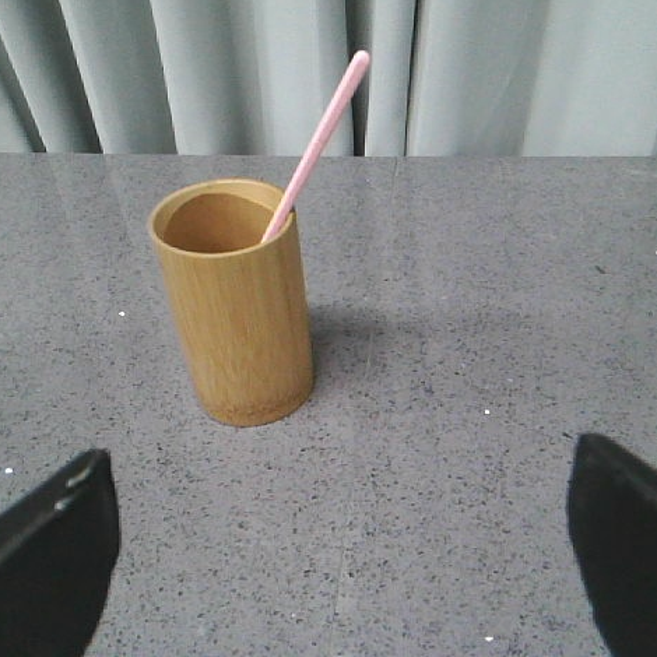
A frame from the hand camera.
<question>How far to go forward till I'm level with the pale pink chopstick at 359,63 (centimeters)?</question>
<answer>23.4 centimeters</answer>
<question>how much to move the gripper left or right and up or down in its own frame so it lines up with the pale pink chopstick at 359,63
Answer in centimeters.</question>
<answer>right 0.5 centimeters, then up 6.4 centimeters</answer>
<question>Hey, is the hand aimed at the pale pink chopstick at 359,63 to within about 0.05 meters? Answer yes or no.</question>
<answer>no</answer>
